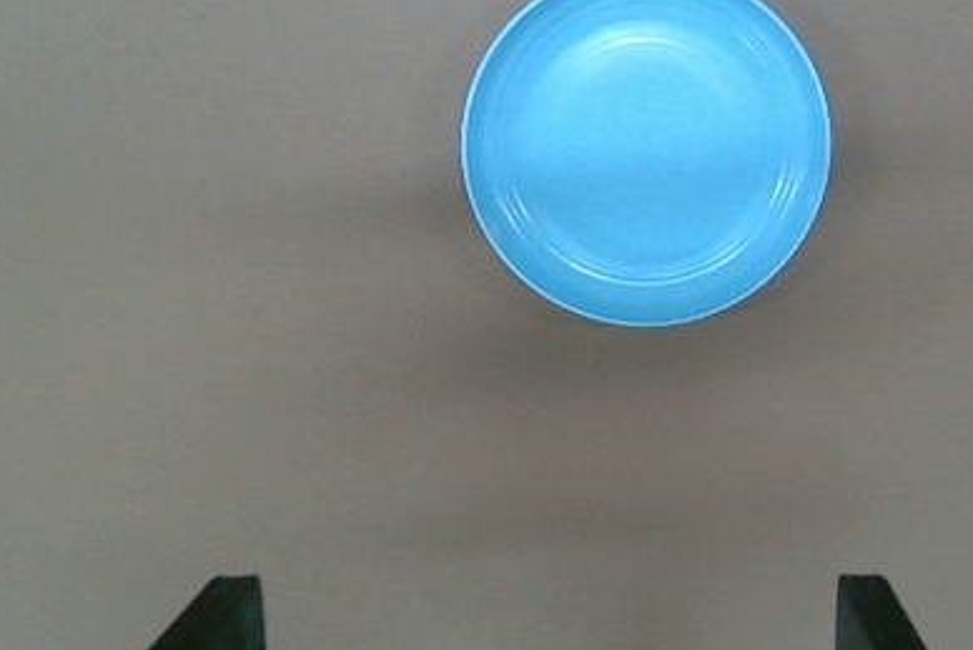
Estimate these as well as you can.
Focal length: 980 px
The TCP, moving up or down in the tool frame to center on the blue plate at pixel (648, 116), needs to go 9 cm up.
The remaining forward travel before the fingers are even with the blue plate is 38 cm.
The horizontal offset in the image from the tool tip to the blue plate is 3 cm right.
